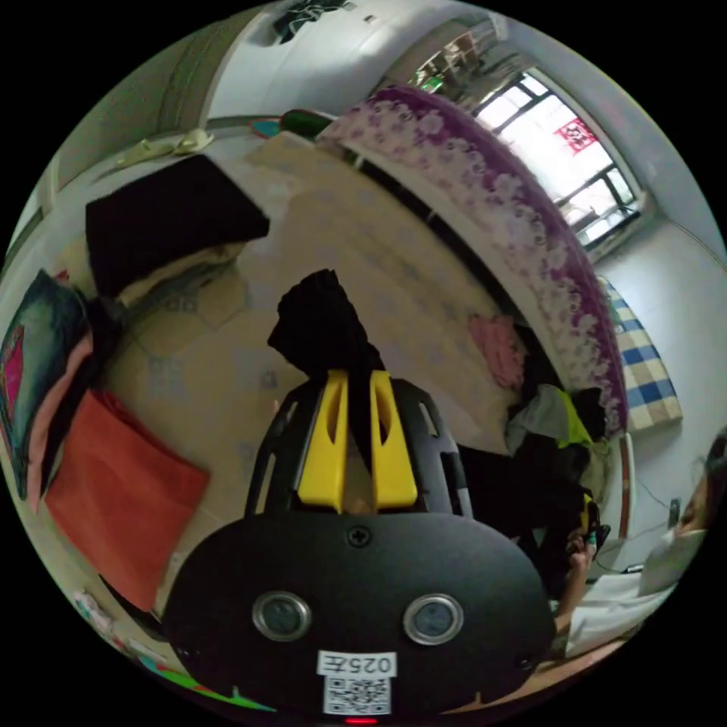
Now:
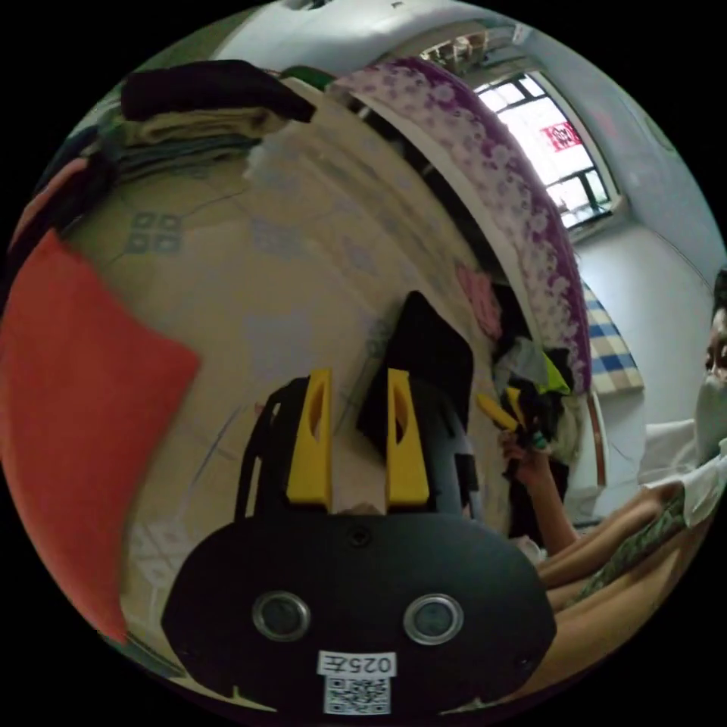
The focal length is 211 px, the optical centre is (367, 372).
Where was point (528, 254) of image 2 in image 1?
[547, 294]
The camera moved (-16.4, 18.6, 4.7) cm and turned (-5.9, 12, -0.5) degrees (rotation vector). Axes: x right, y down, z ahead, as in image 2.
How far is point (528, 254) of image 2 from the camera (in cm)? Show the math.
Same point in image 1: (547, 294)
Lens distortion: too large to triangulate
Estimated depth: about 84.9 cm
